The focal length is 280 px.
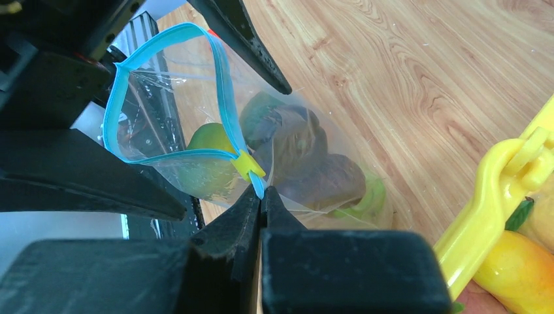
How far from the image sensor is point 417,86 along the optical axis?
393 mm

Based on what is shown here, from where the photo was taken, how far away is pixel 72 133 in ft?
0.479

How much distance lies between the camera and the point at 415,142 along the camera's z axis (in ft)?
1.189

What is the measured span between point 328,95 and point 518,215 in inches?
10.59

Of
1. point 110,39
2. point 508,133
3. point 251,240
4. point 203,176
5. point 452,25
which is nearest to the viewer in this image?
point 251,240

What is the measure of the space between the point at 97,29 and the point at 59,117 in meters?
0.046

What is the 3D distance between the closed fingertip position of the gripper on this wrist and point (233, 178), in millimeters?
19

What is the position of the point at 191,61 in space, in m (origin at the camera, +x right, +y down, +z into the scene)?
(-0.056, -0.064, 0.189)

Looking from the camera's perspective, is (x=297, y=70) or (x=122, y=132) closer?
(x=122, y=132)

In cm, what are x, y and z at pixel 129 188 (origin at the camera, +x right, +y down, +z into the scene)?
(-7.1, 1.6, 13.6)

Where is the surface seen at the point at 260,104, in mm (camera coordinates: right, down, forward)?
(-9, -32, 175)

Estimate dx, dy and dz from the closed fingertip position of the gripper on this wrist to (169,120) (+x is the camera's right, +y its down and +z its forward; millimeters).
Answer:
(-62, -40, 31)

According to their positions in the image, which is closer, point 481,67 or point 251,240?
point 251,240

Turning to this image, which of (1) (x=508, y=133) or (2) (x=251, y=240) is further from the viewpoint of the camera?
(1) (x=508, y=133)

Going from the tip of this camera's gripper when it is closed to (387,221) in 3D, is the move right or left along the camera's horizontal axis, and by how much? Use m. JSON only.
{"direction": "right", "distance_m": 0.139}

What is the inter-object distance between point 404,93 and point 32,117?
0.404 meters

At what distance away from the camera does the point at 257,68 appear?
0.134 m

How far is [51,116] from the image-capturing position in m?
0.131

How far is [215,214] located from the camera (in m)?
0.413

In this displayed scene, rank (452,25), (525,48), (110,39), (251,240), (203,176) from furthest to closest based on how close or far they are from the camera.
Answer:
1. (452,25)
2. (525,48)
3. (203,176)
4. (110,39)
5. (251,240)

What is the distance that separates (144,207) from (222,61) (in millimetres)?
87

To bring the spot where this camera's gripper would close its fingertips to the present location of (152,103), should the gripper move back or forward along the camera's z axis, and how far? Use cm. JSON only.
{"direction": "forward", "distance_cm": 3.5}

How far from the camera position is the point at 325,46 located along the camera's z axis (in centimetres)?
47.3

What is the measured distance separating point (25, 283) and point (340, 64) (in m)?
0.466

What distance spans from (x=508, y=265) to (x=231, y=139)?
254 mm

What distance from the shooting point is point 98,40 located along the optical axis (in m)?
0.135

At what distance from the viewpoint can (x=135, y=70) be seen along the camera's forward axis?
188 mm
